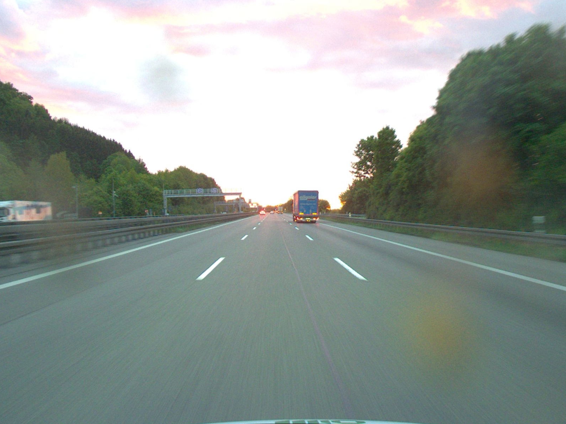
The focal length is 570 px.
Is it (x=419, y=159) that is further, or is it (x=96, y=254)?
(x=419, y=159)

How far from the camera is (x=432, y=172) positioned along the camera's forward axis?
47149 mm

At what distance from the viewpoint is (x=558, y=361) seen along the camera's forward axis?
6006 millimetres

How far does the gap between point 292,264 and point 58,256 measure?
8.54 metres

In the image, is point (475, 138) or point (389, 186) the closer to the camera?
point (475, 138)

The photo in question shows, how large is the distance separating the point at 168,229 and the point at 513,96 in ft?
83.0

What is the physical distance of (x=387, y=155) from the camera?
70694mm

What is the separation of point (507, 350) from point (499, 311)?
8.58ft

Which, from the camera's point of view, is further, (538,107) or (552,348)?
(538,107)

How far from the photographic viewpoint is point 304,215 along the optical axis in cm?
7164

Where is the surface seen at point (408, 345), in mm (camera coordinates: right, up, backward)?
(1497, -1513, -6785)

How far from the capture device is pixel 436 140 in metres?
45.9

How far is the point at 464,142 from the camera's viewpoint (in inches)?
1406

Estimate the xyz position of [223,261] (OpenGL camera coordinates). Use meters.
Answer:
(-1.87, -1.50, -18.06)

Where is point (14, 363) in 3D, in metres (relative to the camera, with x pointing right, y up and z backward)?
(-2.84, -1.53, -6.09)

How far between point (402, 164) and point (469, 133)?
1009 inches

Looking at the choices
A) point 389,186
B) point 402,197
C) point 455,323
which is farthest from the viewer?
point 389,186

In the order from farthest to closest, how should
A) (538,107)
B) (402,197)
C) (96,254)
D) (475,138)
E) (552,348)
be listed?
(402,197) > (475,138) > (538,107) > (96,254) > (552,348)

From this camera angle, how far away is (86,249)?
22477mm

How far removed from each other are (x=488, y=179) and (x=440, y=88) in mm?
12406

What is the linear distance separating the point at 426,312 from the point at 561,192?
69.3 ft

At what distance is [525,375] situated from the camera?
550 centimetres

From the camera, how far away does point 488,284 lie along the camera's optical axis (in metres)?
12.3
